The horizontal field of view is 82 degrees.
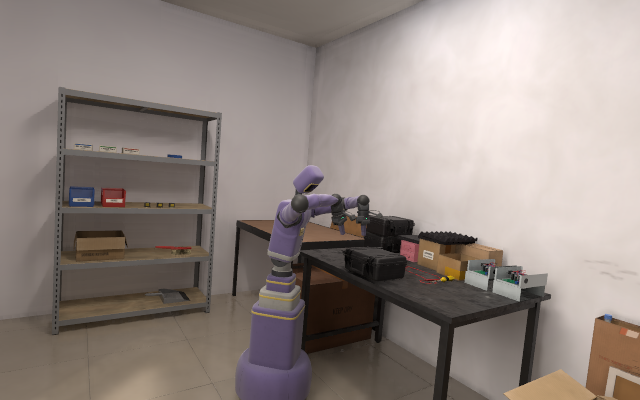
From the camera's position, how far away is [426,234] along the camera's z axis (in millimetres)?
2219

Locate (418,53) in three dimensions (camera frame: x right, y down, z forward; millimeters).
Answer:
(735, -1093, 2735)

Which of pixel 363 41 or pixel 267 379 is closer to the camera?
pixel 267 379

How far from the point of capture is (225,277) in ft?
11.947

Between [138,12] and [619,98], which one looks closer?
[619,98]

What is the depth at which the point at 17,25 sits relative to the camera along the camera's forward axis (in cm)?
259.5

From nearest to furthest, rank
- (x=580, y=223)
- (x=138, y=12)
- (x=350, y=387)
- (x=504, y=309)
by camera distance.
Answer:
(x=504, y=309) → (x=580, y=223) → (x=350, y=387) → (x=138, y=12)

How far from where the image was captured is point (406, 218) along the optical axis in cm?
279.1

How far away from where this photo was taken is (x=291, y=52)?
3.776 m

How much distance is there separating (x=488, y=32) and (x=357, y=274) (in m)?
1.692

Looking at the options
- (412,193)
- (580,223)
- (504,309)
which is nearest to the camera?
(504,309)

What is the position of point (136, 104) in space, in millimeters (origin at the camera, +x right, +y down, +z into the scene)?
(-1343, -699, 2683)

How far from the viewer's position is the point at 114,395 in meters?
1.961

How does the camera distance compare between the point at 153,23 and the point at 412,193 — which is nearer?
the point at 412,193

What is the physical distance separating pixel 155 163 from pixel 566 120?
299.3 cm

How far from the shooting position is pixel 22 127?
2.669 meters

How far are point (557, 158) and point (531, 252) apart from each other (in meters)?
0.522

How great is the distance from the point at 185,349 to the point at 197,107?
2.042 meters

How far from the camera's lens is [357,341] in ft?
9.262

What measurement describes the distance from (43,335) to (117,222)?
0.945 m

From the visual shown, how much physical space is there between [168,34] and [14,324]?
2.538 meters

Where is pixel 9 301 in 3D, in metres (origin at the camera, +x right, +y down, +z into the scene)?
(-2.314, 0.757, 2.733)

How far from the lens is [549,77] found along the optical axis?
6.451 feet
